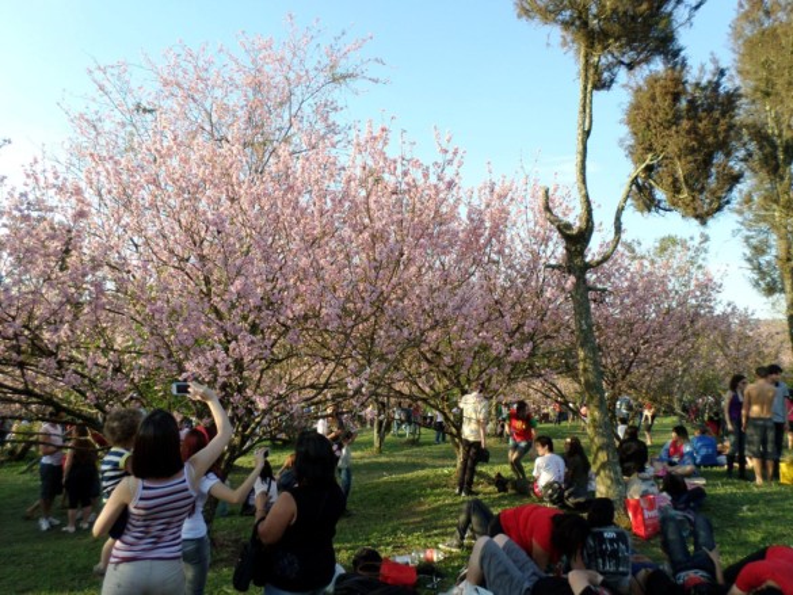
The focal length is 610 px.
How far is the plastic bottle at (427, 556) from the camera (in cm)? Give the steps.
Endpoints: (410, 556), (445, 554)
Physical size ≈ 35.8 cm
Size in the image = √((445 - 410)² + (556 - 554)²) = 35 px
Distance from the camera = focal length × physical size / size in the image = 610 × 35.8 / 35 = 623.9 cm
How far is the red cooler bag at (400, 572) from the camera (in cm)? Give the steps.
Endpoints: (379, 568), (417, 579)
Physical size ≈ 34.1 cm
Size in the image = √((417 - 379)² + (579 - 568)²) = 40 px
Distance from the camera = focal length × physical size / size in the image = 610 × 34.1 / 40 = 520.0 cm
